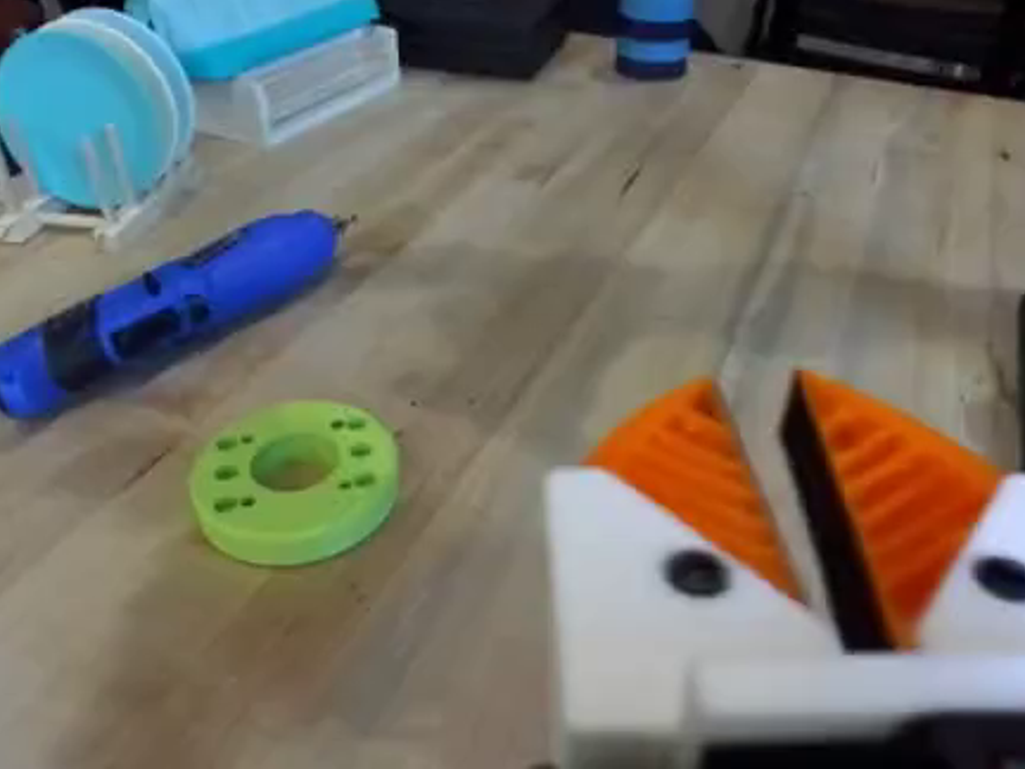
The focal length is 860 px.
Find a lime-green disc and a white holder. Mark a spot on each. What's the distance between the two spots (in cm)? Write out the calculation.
Lime-green disc: at (293, 473), depth ≈ 40.2 cm
White holder: at (29, 210), depth ≈ 58.1 cm
Gap across the image ≈ 27.7 cm
Depth gap = 58.1 - 40.2 = 17.9 cm
Distance = sqrt(gap across the image^2 + depth gap^2) = sqrt(27.7^2 + 17.9^2) = 33.0 cm
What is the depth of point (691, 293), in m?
0.546
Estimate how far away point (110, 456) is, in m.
0.415
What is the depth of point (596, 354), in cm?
49.1
